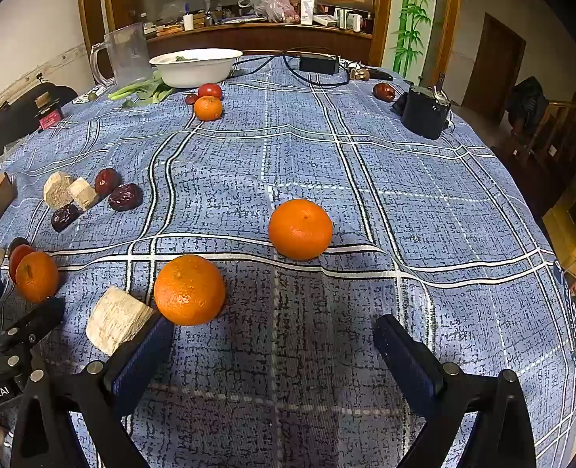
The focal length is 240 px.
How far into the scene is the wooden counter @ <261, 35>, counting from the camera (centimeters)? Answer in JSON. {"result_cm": 65.5}
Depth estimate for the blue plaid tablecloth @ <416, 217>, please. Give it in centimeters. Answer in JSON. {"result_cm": 16.2}
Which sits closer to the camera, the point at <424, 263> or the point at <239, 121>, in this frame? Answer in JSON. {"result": "point at <424, 263>"}
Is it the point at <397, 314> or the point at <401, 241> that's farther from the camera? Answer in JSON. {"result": "point at <401, 241>"}
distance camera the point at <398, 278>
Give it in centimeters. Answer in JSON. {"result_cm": 11.6}
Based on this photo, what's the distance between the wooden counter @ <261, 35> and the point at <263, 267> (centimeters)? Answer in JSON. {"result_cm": 90.7}
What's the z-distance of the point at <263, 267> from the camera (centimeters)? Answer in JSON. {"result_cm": 12.3}
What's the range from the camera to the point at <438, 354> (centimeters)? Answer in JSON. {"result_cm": 9.6}
